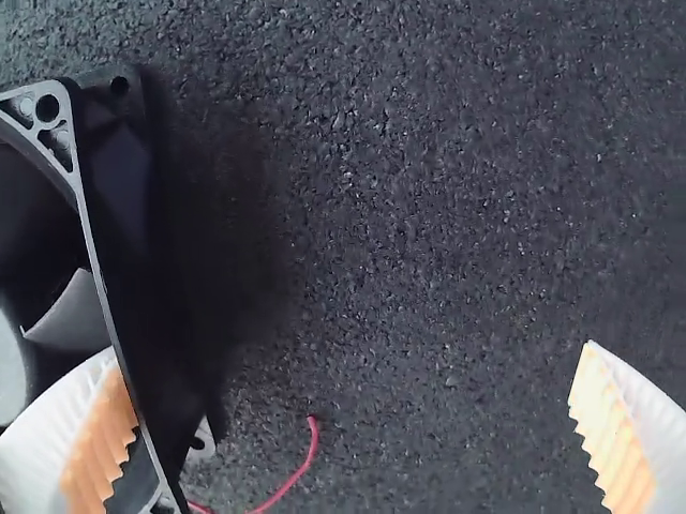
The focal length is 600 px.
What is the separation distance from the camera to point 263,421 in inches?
5.19

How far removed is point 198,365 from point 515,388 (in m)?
0.07

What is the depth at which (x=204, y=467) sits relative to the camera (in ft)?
0.45

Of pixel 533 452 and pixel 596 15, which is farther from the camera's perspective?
pixel 533 452

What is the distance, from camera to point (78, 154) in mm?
78

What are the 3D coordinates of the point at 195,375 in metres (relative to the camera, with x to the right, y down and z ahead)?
(-0.035, 0.023, 0.126)

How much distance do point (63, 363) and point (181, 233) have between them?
37 mm

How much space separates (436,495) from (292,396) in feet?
0.15

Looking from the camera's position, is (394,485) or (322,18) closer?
(322,18)

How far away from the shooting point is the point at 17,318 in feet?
0.30

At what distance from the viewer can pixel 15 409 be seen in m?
0.10

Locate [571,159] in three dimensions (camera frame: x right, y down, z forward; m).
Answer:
(0.043, -0.022, 0.107)

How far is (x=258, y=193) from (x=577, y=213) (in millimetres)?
63

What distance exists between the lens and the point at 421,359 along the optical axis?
12.4 cm

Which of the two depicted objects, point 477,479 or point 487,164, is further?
point 477,479

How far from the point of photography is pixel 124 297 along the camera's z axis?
91 millimetres

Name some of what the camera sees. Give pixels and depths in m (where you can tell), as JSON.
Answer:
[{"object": "cooling fan", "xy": [113, 203], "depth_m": 0.090}, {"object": "thin red wire", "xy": [314, 441]}]

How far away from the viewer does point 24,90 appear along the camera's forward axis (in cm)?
7.4
